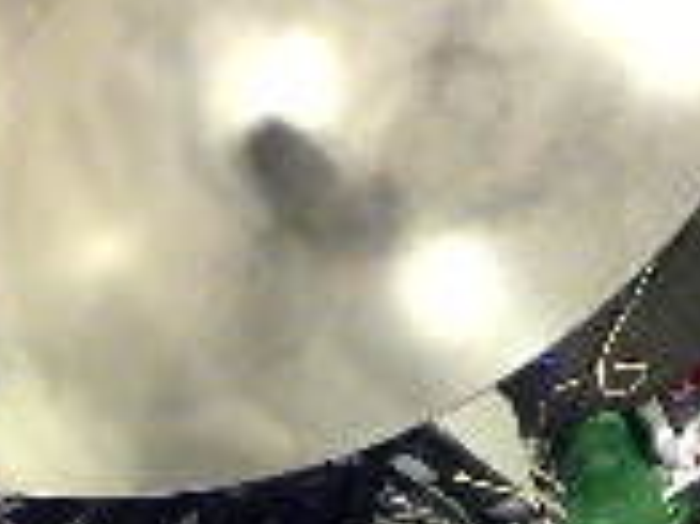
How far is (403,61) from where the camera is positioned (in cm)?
12.6

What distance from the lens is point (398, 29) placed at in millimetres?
122

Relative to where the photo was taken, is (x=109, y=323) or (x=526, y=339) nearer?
(x=526, y=339)

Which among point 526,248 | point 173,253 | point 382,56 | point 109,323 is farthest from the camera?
point 109,323

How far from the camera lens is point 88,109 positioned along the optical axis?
15.5 cm

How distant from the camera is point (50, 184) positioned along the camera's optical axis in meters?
0.176

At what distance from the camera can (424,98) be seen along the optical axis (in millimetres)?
131

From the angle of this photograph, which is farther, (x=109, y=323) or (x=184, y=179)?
(x=109, y=323)

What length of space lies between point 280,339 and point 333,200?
0.064m

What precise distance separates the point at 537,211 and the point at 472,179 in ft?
0.084

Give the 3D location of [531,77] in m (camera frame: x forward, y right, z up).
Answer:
(0.123, 0.062, 0.053)

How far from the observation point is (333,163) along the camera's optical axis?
144 mm

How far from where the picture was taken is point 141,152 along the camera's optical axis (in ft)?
0.515

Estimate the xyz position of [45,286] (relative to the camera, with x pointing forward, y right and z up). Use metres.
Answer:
(0.204, -0.163, -0.032)

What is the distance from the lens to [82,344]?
0.212 m

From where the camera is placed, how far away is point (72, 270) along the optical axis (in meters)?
0.193

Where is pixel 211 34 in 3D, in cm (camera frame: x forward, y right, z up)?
(13.1, -5.2, 8.3)

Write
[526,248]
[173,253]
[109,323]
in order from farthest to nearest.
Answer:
1. [109,323]
2. [173,253]
3. [526,248]

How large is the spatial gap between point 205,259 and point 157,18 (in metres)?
0.104

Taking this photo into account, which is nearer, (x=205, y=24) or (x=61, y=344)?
(x=205, y=24)

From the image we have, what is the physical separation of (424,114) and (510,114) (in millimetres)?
29

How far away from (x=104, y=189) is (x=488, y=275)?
0.535 ft

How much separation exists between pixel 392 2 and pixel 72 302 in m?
0.216
